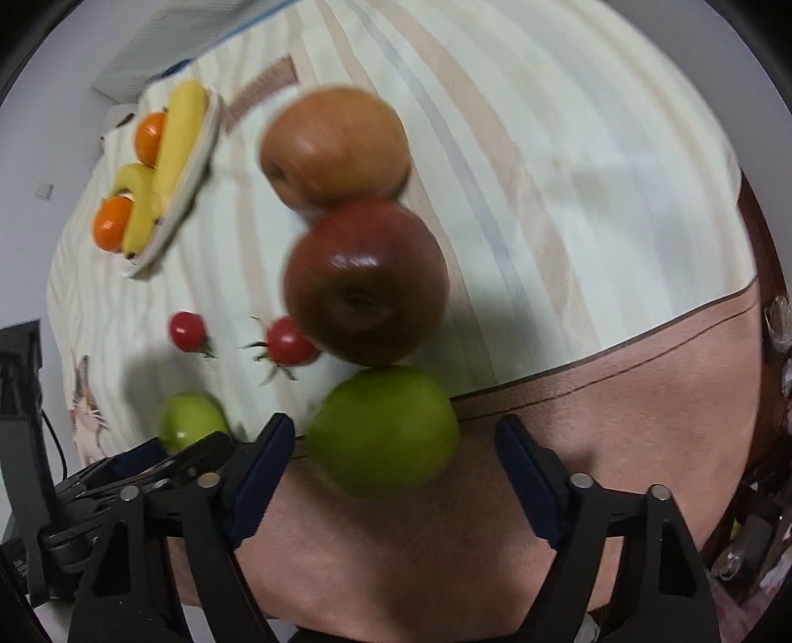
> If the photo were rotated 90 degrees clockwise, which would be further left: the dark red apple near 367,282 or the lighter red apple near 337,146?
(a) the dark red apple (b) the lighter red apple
(a) the dark red apple
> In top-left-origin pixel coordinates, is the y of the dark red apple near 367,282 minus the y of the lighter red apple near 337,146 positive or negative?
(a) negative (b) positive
(b) positive
